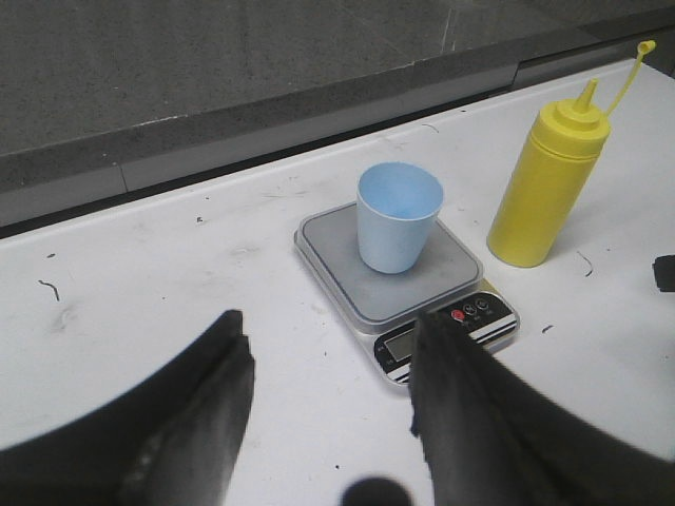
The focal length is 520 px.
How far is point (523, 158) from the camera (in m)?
0.479
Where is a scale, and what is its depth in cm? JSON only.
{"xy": [378, 305], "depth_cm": 45.3}
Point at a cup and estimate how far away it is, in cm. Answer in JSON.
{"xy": [399, 197], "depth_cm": 47.9}
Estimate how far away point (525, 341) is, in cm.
47.5
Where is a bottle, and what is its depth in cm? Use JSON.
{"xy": [567, 136], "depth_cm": 43.3}
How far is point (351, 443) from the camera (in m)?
0.402
